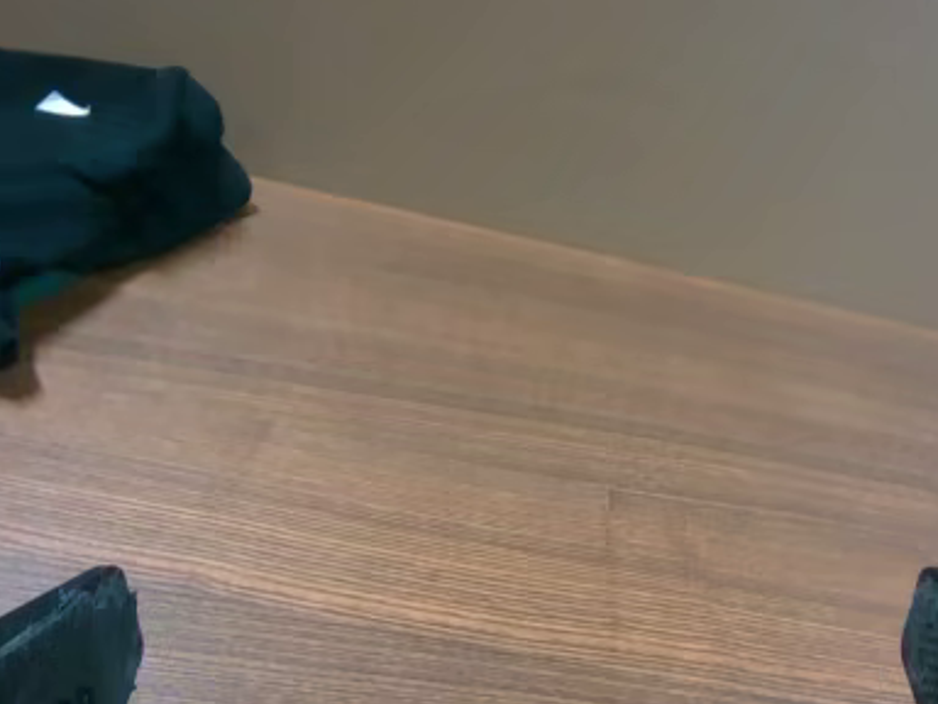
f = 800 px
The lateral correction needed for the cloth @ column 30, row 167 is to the left.
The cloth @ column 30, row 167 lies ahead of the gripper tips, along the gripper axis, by 346 mm.
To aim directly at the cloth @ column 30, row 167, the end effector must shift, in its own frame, down.
